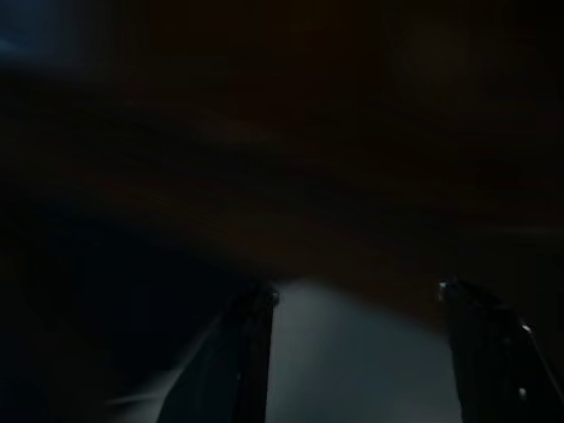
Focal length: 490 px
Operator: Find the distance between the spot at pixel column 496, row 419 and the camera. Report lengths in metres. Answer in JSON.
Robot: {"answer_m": 0.077}
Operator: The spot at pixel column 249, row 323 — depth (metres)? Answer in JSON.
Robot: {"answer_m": 0.079}
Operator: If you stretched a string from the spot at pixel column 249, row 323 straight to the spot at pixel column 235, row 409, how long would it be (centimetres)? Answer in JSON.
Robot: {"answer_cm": 1.4}
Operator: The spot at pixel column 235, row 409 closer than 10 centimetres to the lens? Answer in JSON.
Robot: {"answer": true}
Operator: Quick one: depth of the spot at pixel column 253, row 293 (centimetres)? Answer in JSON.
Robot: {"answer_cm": 8.7}
